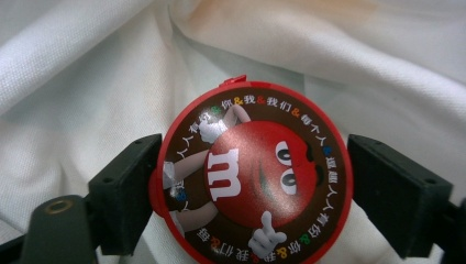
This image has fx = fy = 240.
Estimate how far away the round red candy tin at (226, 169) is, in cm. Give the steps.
True size ~ 6.4 cm
Edges: (155, 169), (351, 169)
Size in the image = 351 - 155 = 196 px
Distance from the camera = focal length * true size / size in the image = 240 * 6.4 / 196 = 7.8 cm
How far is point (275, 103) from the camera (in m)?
0.082
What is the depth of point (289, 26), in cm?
11.3
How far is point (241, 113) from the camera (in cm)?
8.0
